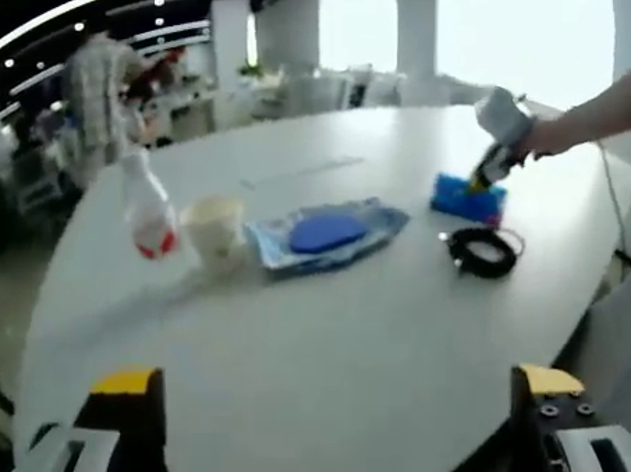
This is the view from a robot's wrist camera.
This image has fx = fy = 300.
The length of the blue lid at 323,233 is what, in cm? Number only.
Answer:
10.5
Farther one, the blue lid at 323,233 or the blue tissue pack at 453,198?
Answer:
blue tissue pack
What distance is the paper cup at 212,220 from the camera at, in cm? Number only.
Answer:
30.2
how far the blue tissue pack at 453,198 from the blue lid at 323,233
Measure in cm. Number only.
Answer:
23.1
